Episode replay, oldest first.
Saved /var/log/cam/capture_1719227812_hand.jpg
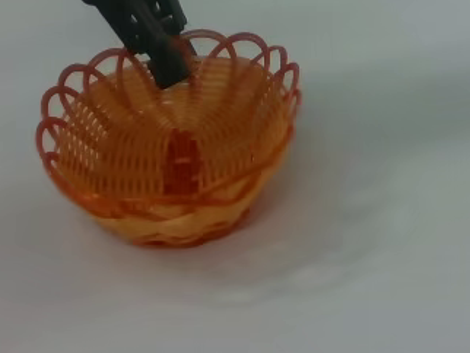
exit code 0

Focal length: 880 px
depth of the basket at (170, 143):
433 millimeters
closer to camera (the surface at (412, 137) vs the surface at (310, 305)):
the surface at (310, 305)
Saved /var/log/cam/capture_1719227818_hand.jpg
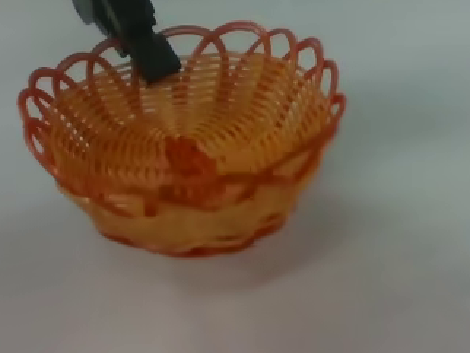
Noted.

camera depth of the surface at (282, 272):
398 millimeters
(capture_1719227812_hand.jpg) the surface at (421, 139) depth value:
479 millimeters
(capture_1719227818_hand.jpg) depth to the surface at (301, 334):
358 millimeters
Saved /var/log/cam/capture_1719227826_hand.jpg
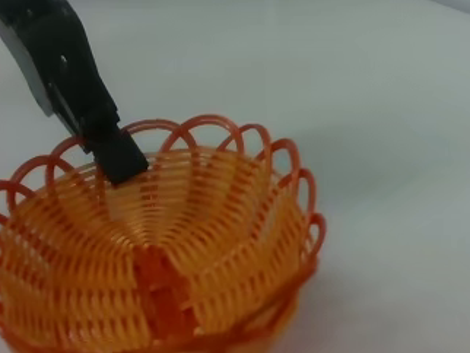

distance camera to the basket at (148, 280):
380 millimeters
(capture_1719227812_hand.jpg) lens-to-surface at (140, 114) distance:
446 millimeters
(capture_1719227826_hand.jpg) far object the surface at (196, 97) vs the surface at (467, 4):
the surface at (467, 4)
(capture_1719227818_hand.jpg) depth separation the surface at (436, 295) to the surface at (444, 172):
93 millimeters
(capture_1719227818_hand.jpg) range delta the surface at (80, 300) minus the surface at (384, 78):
-201 millimeters
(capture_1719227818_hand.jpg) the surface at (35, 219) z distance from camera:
461 millimeters
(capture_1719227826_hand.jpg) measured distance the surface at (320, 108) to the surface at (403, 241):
176 millimeters
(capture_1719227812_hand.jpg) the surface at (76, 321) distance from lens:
368 millimeters
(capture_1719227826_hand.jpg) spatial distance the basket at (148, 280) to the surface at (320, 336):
76 millimeters
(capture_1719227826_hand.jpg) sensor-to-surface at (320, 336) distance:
371 millimeters
